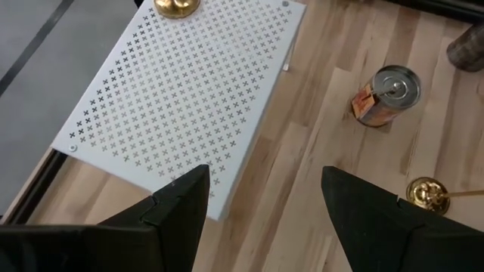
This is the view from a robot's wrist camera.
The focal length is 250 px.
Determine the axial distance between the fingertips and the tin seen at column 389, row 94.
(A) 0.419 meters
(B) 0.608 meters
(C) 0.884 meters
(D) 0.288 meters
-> D
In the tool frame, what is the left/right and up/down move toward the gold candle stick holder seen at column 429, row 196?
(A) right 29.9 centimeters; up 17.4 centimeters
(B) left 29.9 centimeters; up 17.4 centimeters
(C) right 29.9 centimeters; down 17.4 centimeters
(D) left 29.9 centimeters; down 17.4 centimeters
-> C
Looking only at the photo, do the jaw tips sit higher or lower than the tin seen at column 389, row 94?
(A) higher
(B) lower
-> B
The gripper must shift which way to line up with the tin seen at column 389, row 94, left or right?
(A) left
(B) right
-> B
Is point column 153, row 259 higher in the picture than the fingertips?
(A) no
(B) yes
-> A
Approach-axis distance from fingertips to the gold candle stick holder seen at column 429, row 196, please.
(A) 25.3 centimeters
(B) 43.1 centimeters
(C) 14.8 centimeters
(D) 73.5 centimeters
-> A
